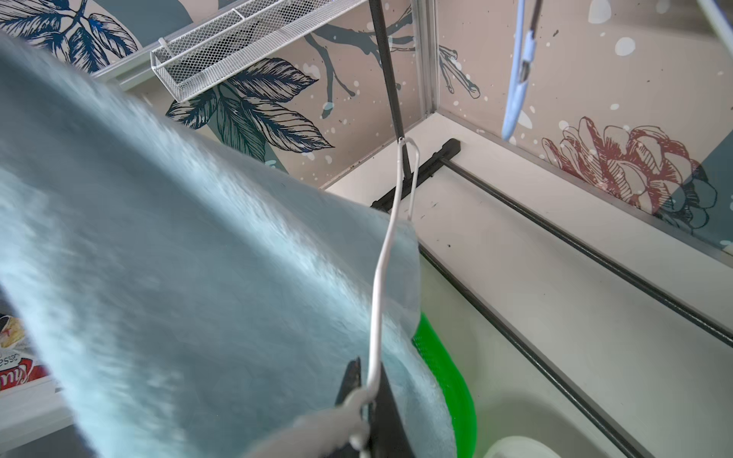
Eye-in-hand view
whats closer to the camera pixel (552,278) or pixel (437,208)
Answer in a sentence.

Pixel (552,278) is the nearer one.

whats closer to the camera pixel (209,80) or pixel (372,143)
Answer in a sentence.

Pixel (209,80) is the nearer one.

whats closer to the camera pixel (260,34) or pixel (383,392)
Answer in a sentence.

Pixel (383,392) is the nearer one.

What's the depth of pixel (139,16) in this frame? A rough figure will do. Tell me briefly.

Approximately 40 centimetres.

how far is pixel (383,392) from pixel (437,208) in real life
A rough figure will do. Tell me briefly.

50 centimetres or so.

